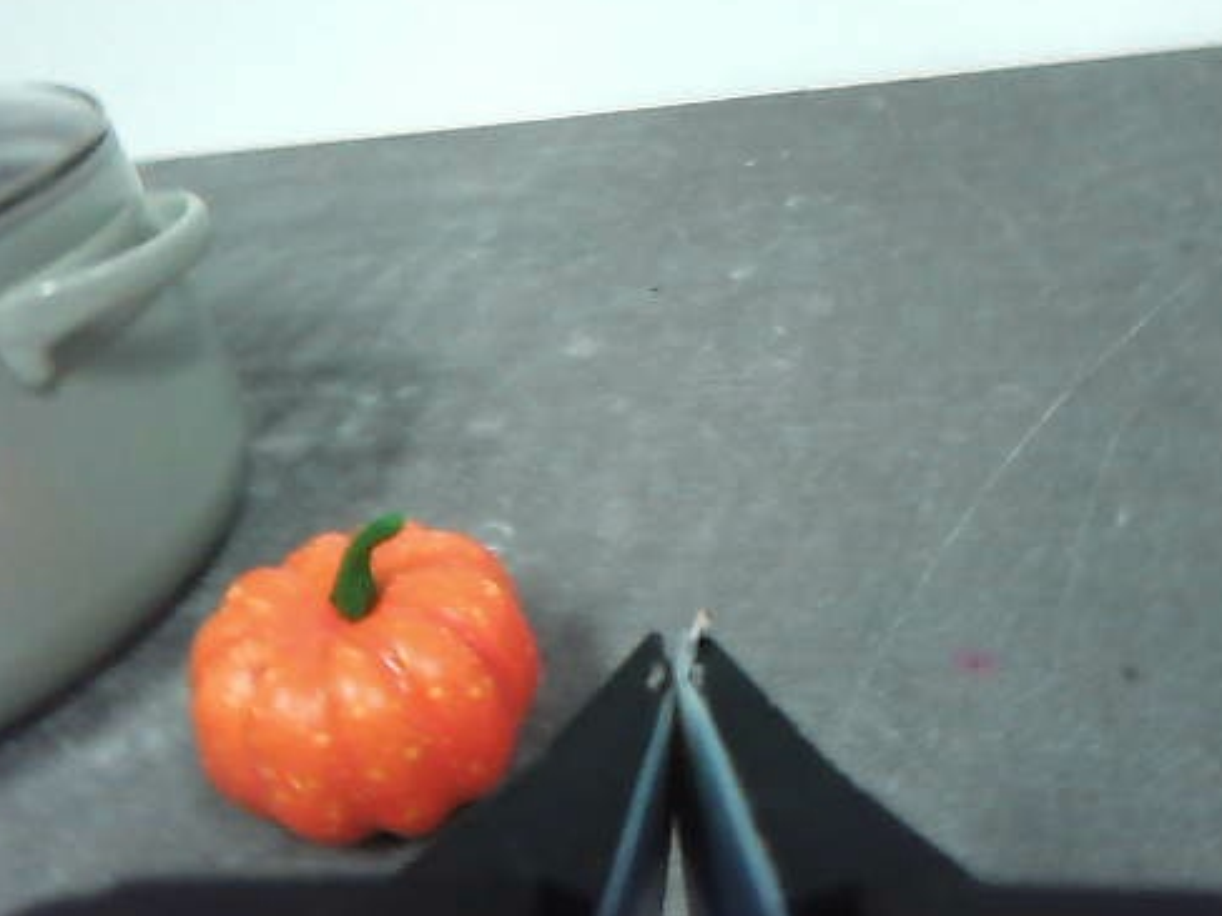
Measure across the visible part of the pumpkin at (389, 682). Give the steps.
Actual size ≈ 8.0 cm
Edge pixels: (191, 713), (538, 659)
Size in the image = √((538 − 191)² + (713 − 659)²) = 351 px
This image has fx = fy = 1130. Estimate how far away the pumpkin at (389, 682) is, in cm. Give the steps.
Depth = focal length × actual size ÷ size in the image = 1130 × 8.0 ÷ 351 = 25.8 cm
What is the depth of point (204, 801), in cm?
29.7
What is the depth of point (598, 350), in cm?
47.4
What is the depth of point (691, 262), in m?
0.53
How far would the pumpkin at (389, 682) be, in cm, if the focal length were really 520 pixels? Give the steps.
Depth = focal length × actual size ÷ size in the image = 520 × 8.0 ÷ 351 = 11.9 cm
